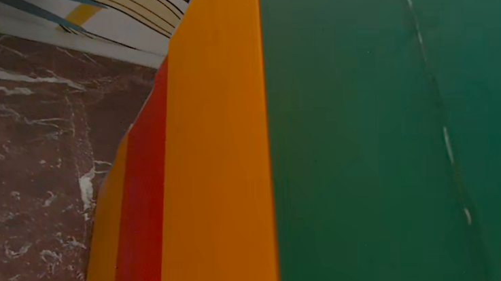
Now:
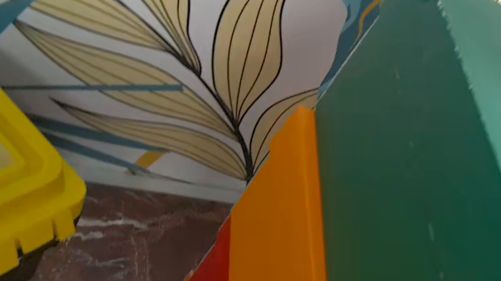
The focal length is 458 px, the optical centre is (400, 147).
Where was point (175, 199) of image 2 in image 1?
[117, 62]
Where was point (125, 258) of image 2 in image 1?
[59, 118]
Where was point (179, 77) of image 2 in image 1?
out of view
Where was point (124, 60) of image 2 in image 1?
out of view
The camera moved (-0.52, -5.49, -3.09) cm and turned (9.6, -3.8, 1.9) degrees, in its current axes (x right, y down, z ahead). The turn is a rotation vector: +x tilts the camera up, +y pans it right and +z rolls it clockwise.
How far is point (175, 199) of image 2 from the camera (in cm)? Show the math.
Match in image 1: (117, 62)
Lens distortion: small, but non-square pixels can throw off triangulation
Depth ≈ 60.0 cm
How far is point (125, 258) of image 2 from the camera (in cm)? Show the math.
Match in image 1: (59, 118)
Lens distortion: small, but non-square pixels can throw off triangulation
Depth ≈ 52.1 cm
